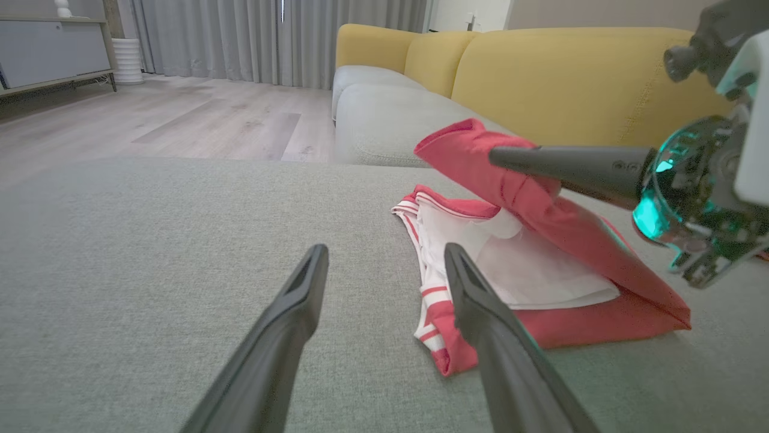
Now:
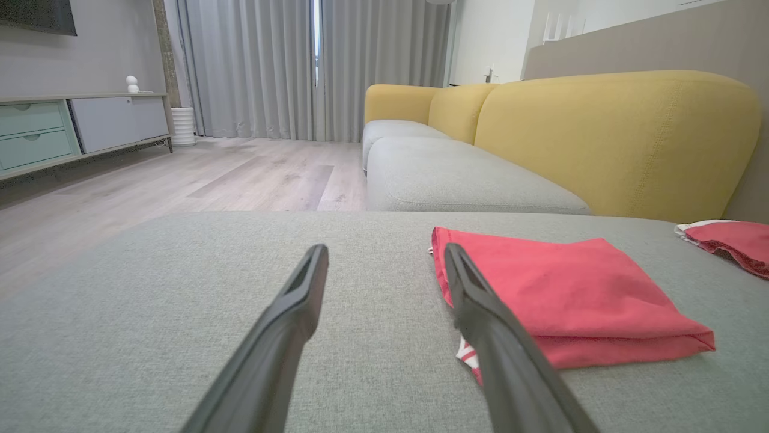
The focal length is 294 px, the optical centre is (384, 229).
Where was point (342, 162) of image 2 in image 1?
[310, 110]
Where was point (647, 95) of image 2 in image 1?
[634, 52]
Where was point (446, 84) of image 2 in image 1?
[425, 29]
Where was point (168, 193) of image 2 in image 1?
[110, 137]
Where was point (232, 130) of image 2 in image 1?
[185, 68]
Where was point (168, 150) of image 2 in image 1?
[111, 89]
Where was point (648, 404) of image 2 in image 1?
[620, 388]
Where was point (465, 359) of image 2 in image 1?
[424, 340]
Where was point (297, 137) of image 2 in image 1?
[260, 80]
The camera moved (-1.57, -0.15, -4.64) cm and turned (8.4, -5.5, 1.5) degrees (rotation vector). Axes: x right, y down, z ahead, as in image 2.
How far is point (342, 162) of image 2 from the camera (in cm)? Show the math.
Match in image 1: (310, 110)
Lens distortion: small
Without the rotation = (310, 110) rotated by (-8.4, 5.5, -1.5) degrees = (340, 161)
Parallax in x = 340 - 342 = -2 px, too small to triangulate
Depth by eye ~ 254.2 cm
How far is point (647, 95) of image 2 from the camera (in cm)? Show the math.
Match in image 1: (634, 52)
Lens distortion: too large to triangulate
Depth by eye ~ 65.7 cm
